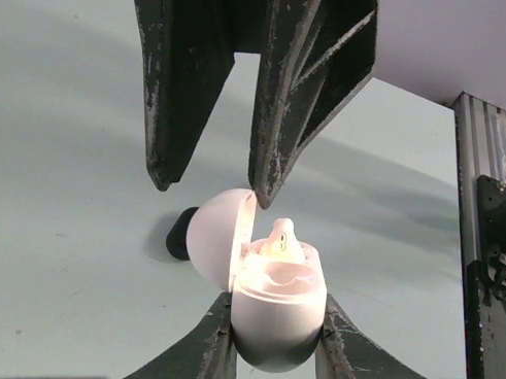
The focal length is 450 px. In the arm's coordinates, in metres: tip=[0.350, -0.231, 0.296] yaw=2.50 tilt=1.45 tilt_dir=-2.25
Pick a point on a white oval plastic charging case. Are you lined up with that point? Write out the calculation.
White oval plastic charging case: pixel (265, 270)
Spot straight below the gripper: (280, 304)
Error right in the image ≈ -0.013 m
Error up in the image ≈ -0.007 m, after correcting for the viewing angle (in raw pixels, the point is above the landing spot)
Image right, in the arm's axes = (cos(yaw), sin(yaw)) = (cos(2.50), sin(2.50)) = (-0.801, 0.598)
Image up, in the arm's axes = (-sin(yaw), cos(yaw)) = (-0.598, -0.801)
Move = error right × image right + error up × image up = -0.013 × (-0.801, 0.598) + (-0.007) × (-0.598, -0.801) = (0.015, -0.002) m
New position = tip + move = (0.350, -0.231) + (0.015, -0.002) = (0.365, -0.233) m
Length of the move = √(0.015² + (-0.002)²) = 0.015 m
Lined up (within 0.02 m)? 0.015 < 0.02, so yes
